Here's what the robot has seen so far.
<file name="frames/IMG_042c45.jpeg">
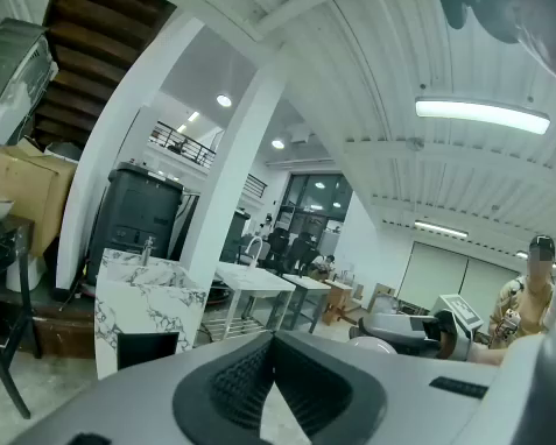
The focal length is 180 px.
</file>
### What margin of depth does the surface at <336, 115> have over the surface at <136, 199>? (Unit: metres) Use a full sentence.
The distance from the camera to the surface at <336, 115> exceeds that to the surface at <136, 199> by 1.11 m.

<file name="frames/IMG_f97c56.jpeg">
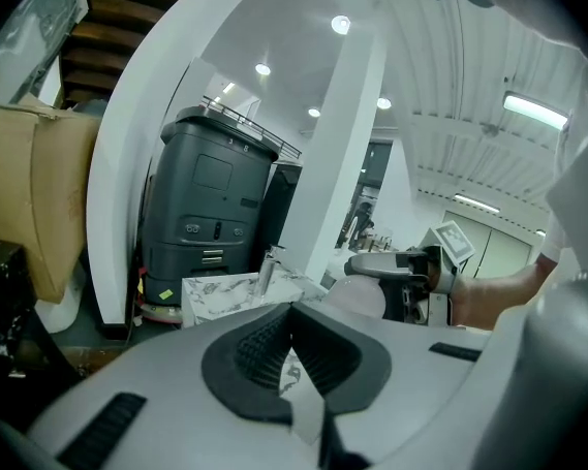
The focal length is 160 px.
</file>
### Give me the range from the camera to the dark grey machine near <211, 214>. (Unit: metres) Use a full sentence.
The camera is separated from the dark grey machine near <211, 214> by 0.64 m.

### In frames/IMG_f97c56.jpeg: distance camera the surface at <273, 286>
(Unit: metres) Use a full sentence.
The distance from the camera to the surface at <273, 286> is 0.56 m.

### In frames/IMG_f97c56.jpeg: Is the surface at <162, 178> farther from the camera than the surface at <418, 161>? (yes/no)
no

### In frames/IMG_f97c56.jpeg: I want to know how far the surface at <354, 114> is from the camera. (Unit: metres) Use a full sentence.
The estimated depth of the surface at <354, 114> from the camera is 0.62 m.

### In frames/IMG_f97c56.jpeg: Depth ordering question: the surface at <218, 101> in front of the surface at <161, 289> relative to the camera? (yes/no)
no

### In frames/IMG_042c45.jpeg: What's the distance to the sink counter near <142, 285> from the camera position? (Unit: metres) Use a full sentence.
The sink counter near <142, 285> is at a depth of 0.54 m.

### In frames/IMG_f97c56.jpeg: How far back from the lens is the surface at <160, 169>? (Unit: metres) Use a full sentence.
The distance between the lens and the surface at <160, 169> is 0.49 m.

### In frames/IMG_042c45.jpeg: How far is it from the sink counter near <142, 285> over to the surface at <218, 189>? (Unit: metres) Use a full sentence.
The actual distance between the sink counter near <142, 285> and the surface at <218, 189> is close to 0.82 m.

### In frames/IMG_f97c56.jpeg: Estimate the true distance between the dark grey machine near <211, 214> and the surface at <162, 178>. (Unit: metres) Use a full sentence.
The direct distance between the dark grey machine near <211, 214> and the surface at <162, 178> works out to 0.26 m.

